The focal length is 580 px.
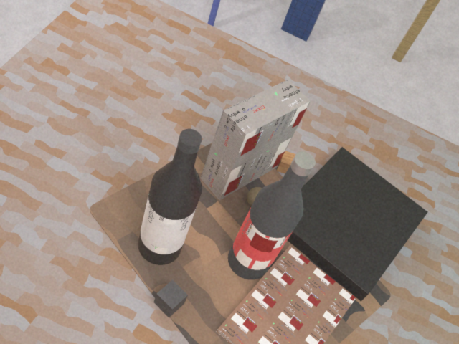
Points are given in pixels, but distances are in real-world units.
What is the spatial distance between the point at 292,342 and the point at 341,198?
307mm

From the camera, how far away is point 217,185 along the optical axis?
42.08 inches

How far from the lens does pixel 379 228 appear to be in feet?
3.588

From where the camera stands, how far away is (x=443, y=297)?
3.548ft

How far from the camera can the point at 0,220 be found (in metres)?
0.963

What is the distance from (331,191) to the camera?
1.119 m

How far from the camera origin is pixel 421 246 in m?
1.138

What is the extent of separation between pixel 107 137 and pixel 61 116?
98 mm

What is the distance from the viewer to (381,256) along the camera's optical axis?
1.057 meters

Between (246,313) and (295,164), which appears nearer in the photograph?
(295,164)

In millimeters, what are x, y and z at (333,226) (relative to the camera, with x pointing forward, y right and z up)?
(1072, 192, -101)

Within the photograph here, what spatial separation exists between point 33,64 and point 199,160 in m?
0.397

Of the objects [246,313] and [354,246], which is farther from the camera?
[354,246]

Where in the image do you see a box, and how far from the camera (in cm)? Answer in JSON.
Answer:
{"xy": [252, 137], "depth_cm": 96.1}

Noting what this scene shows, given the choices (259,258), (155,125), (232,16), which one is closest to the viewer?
(259,258)

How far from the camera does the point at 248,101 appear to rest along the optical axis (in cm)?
97.5

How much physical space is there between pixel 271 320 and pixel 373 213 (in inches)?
12.09

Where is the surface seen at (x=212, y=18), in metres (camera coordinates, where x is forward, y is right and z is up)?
(2.440, -0.071, 0.647)
